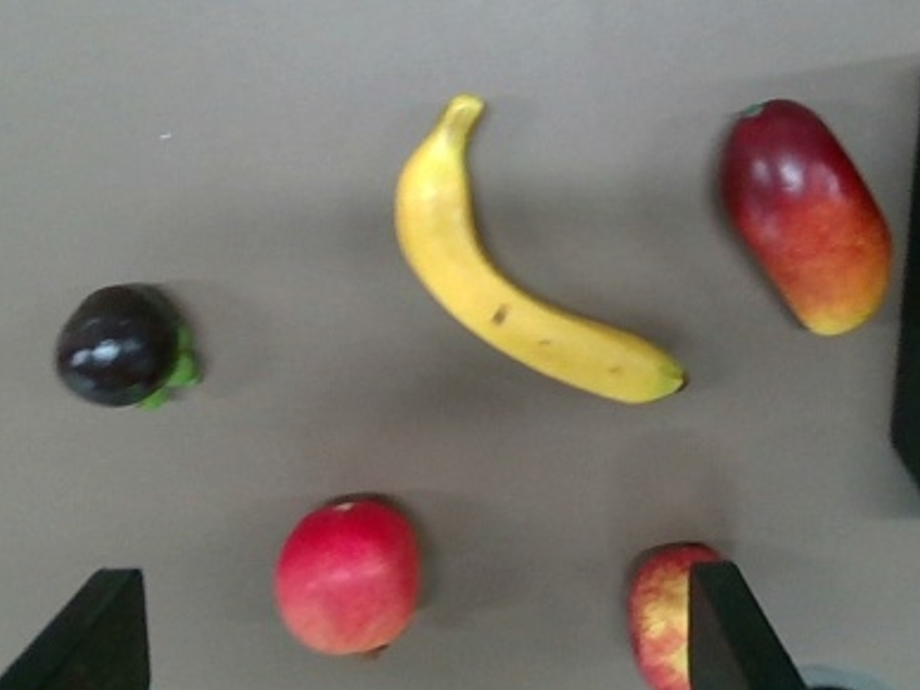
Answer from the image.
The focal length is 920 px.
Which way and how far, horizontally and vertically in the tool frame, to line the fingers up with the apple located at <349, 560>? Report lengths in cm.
left 5.8 cm / down 12.9 cm
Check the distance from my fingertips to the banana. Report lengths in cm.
30.1 cm
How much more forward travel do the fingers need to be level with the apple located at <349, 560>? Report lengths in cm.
29.4 cm
